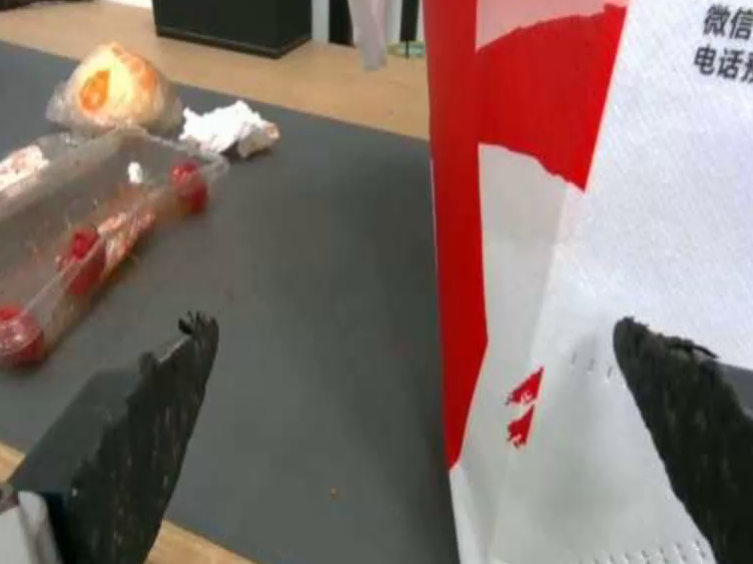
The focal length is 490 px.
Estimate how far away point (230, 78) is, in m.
0.608
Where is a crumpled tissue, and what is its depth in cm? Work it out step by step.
Pixel: (227, 131)
Opposite edges: (185, 121), (279, 135)
Apparent size = sqrt((279 - 185)^2 + (135 - 121)^2) = 95 px
Physical size: about 8.6 cm
Distance from the camera = focal length * physical size / apparent size = 490 * 8.6 / 95 = 44.4 cm
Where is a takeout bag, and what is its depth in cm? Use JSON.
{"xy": [677, 275], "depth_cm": 12.4}
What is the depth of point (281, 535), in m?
0.213
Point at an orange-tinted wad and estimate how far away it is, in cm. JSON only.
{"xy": [113, 90], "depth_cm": 44.0}
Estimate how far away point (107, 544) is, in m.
0.080
